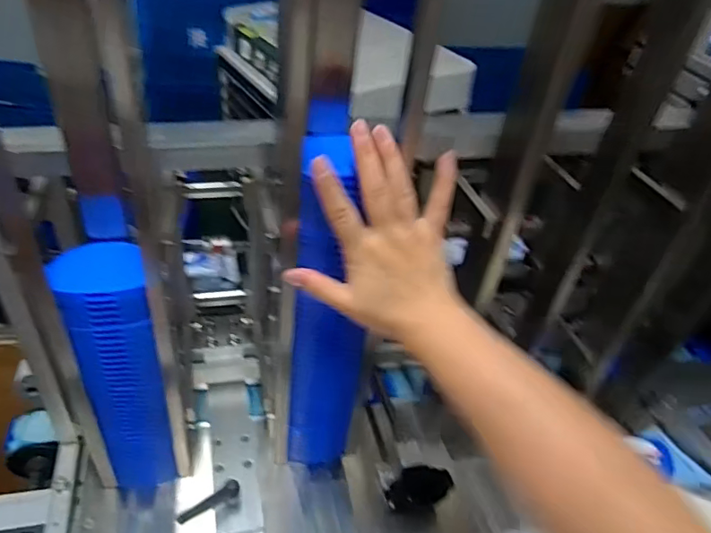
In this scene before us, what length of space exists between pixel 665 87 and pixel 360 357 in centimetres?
34.9

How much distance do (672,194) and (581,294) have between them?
232mm

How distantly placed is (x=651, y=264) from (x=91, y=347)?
1.876 ft

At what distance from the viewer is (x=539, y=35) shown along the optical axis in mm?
417

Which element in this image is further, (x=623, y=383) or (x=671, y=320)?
(x=623, y=383)

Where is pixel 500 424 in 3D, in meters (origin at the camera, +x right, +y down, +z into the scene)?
(0.100, 0.111, 0.385)

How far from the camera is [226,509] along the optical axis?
54.0 centimetres

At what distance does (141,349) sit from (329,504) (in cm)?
29.3

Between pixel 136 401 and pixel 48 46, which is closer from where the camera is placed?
pixel 48 46

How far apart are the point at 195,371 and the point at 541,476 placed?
43.2cm

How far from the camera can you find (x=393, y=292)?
407mm

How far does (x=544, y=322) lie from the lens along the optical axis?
1.929 feet

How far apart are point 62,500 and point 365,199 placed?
0.462 m

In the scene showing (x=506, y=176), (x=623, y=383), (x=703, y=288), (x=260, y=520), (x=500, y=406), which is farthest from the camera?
(x=623, y=383)

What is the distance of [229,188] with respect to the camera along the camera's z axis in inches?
21.95

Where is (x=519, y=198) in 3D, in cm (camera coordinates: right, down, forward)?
(14.0, -5.9, 47.8)

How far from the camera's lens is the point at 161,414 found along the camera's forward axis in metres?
0.529

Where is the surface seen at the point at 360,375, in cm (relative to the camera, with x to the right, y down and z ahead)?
(0.3, 11.4, 55.8)

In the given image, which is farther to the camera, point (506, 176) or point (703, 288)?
point (703, 288)

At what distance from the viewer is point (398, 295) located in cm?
40.6

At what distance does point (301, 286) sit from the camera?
415mm

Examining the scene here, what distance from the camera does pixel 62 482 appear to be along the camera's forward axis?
548 mm

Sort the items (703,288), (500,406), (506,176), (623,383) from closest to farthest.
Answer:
(500,406) → (506,176) → (703,288) → (623,383)
